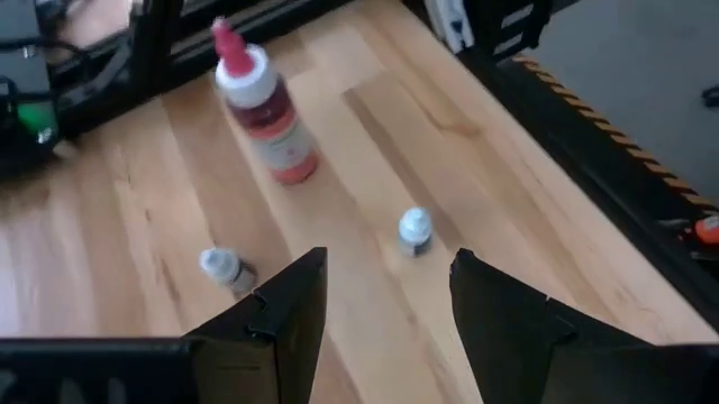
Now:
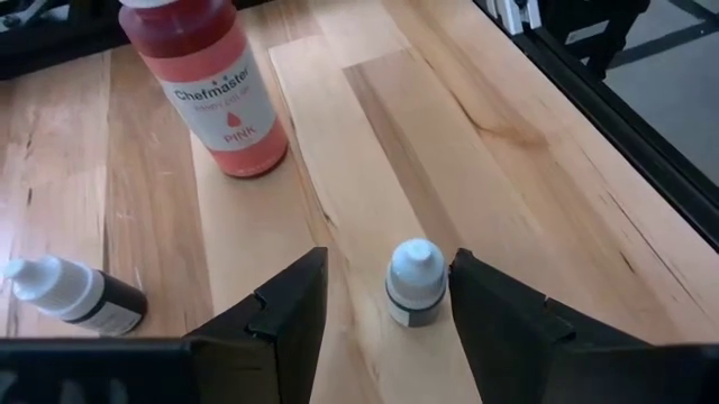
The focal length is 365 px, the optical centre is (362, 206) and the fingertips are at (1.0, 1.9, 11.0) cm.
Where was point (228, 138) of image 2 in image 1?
[287, 162]
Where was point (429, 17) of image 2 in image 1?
[395, 43]
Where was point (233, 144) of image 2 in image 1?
[289, 164]
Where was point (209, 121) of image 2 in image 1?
[278, 155]
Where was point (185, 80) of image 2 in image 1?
[269, 137]
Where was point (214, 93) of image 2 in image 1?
[282, 140]
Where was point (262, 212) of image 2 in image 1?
[310, 203]
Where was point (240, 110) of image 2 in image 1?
[294, 145]
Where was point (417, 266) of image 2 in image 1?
[415, 221]
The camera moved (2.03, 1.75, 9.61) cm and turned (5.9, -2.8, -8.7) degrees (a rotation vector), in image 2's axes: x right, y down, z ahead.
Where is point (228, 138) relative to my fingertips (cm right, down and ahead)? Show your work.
In image 1: (287, 162)
Lens distortion: small
With the camera's turn undone = (287, 162) rotated by (-5.9, 2.8, 8.7) degrees = (310, 191)
Shift in x = 310 - 228 = 82 px
Pixels from centre = 310 - 362 = -52 px
Depth = (focal length * move right - pixels from centre * move ahead) / shift = (365 * 2.03 - (-52) * 9.61) / 82 = (740.95 - (-499.72)) / 82 = 1240.67 / 82 = 15.1 cm
Right of the camera = (x - centre x) * depth / focal length = (228 - 362) * 15.1 / 365 = -5.5 cm
Down from the camera = (y - centre y) * depth / focal length = (138 - 206) * 15.1 / 365 = -2.8 cm
From the fingertips = (right, down, depth) - fingertips = (-5.5, -2.8, 15.1) - (1.0, 1.9, 11.0) = (-6.5, -4.7, 4.1) cm
Between the fingers? no
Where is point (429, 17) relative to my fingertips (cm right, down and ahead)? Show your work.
In image 1: (395, 43)
Lens distortion: small
With the camera's turn undone = (395, 43) rotated by (-5.9, 2.8, 8.7) degrees = (432, 93)
Shift in y = 93 - 17 = 76 px
Pixels from centre = 93 - 206 = -113 px
Depth = (focal length * move down - pixels from centre * move ahead) / shift = (365 * 1.75 - (-113) * 9.61) / 76 = (638.75 - (-1085.93)) / 76 = 1724.68 / 76 = 22.7 cm
Right of the camera = (x - centre x) * depth / focal length = (429 - 362) * 22.7 / 365 = 4.2 cm
Down from the camera = (y - centre y) * depth / focal length = (17 - 206) * 22.7 / 365 = -11.8 cm
From the fingertips = (right, down, depth) - fingertips = (4.2, -11.8, 22.7) - (1.0, 1.9, 11.0) = (3.2, -13.7, 11.7) cm
Between the fingers? no
